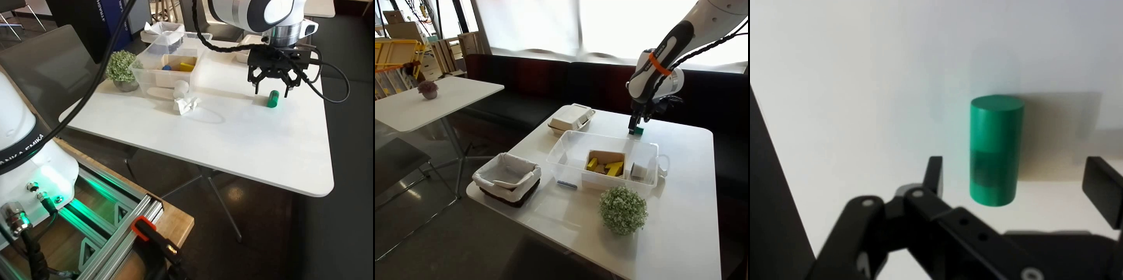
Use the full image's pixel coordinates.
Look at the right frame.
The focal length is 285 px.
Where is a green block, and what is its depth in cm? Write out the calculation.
Position in the image: (995, 151)
Edges: (987, 205), (998, 94)
Size in pixels = √((998 − 987)² + (205 − 94)²) = 112 px
Real size ≈ 6.4 cm
Distance from the camera = focal length × real size ÷ size in pixels = 285 × 6.4 ÷ 112 = 16.3 cm
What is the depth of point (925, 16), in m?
0.150
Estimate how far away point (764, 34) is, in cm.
16.2
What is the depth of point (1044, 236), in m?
0.095
